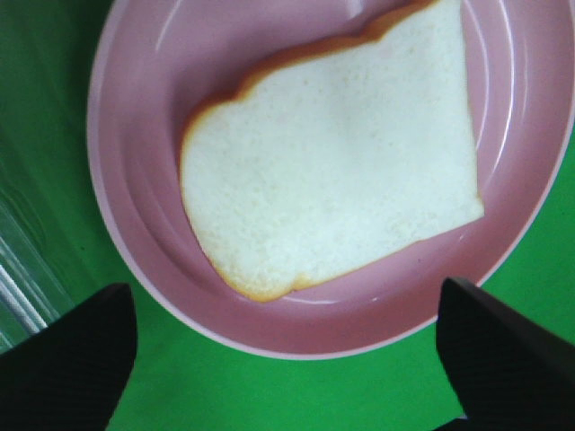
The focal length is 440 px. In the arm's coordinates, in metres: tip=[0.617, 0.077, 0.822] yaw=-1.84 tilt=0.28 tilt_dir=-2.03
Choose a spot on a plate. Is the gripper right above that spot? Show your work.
Plate: at (166, 53)
Spot straight below the gripper: (238, 209)
Offset right in the image ~ -0.021 m
Offset up in the image ~ 0.058 m
Image right, in the arm's axes = (cos(yaw), sin(yaw)) = (cos(-1.84), sin(-1.84)) = (-0.266, -0.964)
Image up, in the arm's axes = (-sin(yaw), cos(yaw)) = (0.964, -0.266)
Move = offset right * image right + offset up * image up = -0.021 * (-0.266, -0.964) + 0.058 * (0.964, -0.266) = (0.061, 0.005) m
Target = tip + move = (0.617, 0.077) + (0.061, 0.005) = (0.678, 0.082) m
Distance to move = sqrt(0.061**2 + 0.005**2) = 0.061 m
Lined up (within 0.02 m)? 0.061 >= 0.02, so no
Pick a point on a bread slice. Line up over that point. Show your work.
Bread slice: at (336, 161)
Spot straight below the gripper: (238, 209)
Offset right in the image ~ 0.042 m
Offset up in the image ~ 0.017 m
Image right, in the arm's axes = (cos(yaw), sin(yaw)) = (cos(-1.84), sin(-1.84)) = (-0.266, -0.964)
Image up, in the arm's axes = (-sin(yaw), cos(yaw)) = (0.964, -0.266)
Move = offset right * image right + offset up * image up = 0.042 * (-0.266, -0.964) + 0.017 * (0.964, -0.266) = (0.005, -0.045) m
Target = tip + move = (0.617, 0.077) + (0.005, -0.045) = (0.622, 0.032) m
Distance to move = sqrt(0.005**2 + (-0.045)**2) = 0.045 m
Lined up to begin with (within 0.02 m)? 0.045 >= 0.02, so no
